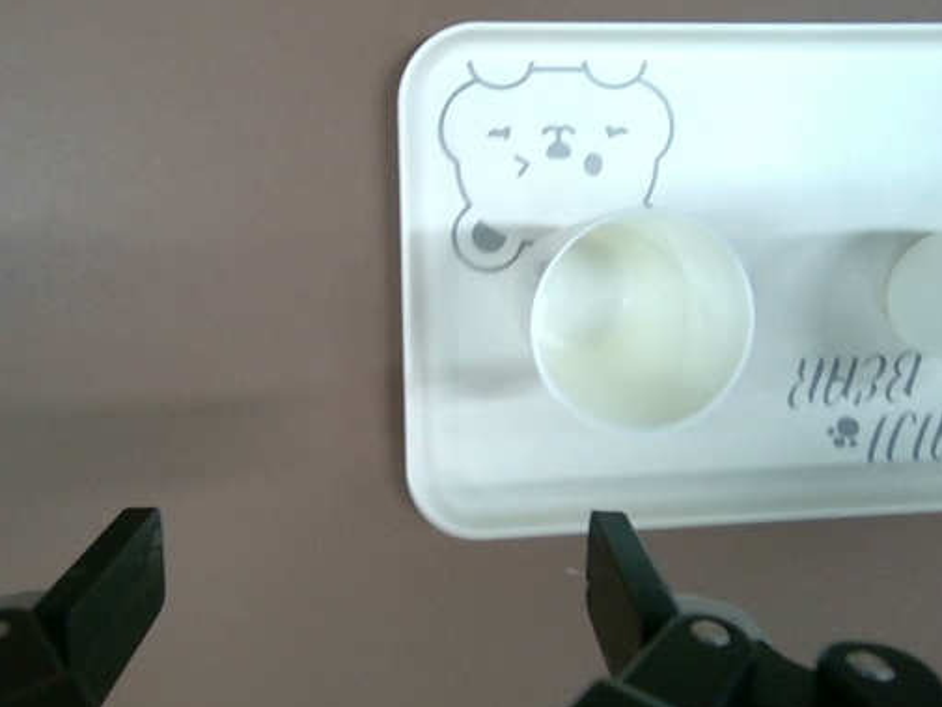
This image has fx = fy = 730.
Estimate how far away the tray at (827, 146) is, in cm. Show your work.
True size ≈ 22.3 cm
Edge pixels: (705, 25), (705, 523)
Size in the image = 523 - 25 = 498 px
Depth = focal length · true size / size in the image = 730 · 22.3 / 498 = 32.7 cm
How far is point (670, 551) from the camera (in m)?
0.339
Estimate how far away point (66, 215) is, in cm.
30.2
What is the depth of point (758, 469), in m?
0.336
